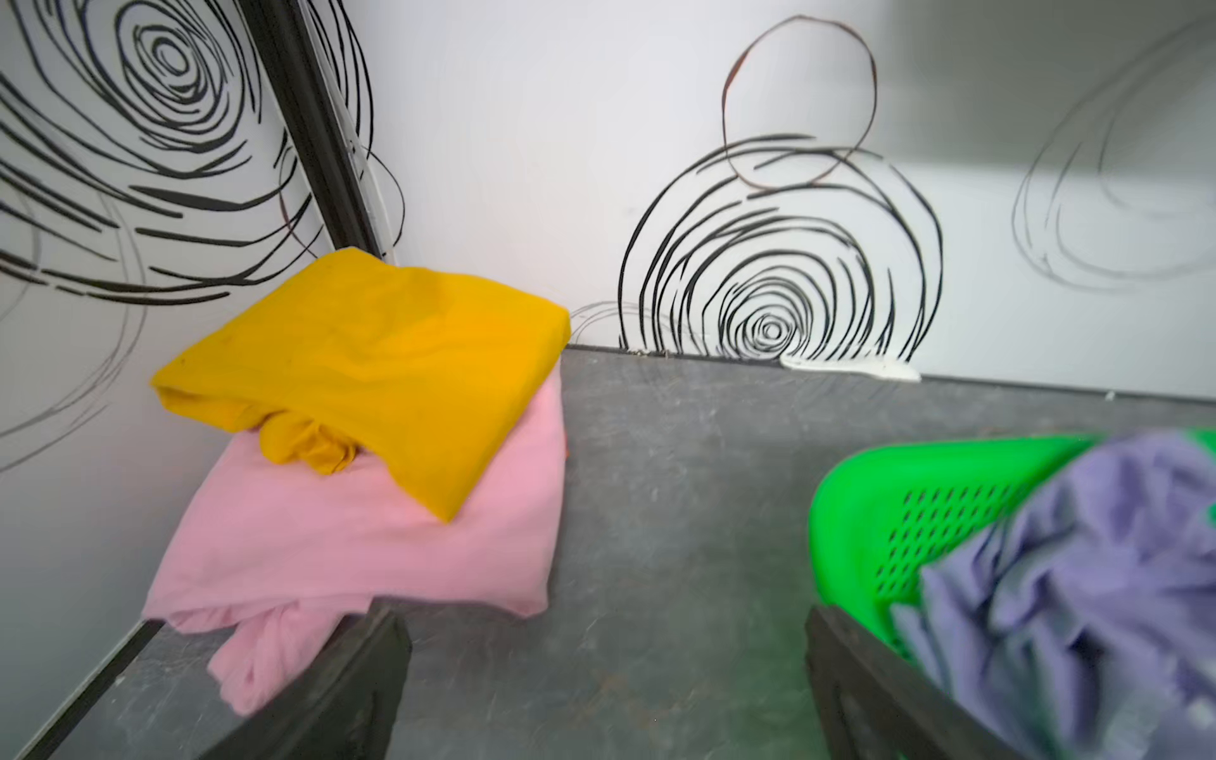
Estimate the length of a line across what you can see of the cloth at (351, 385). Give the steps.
True size ≈ 15.3 cm
Edges: (321, 473), (392, 267)
Size in pixels = √((392 − 321)² + (473 − 267)²) = 218 px
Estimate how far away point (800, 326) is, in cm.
44.8
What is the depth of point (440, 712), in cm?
21.5
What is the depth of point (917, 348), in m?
0.441
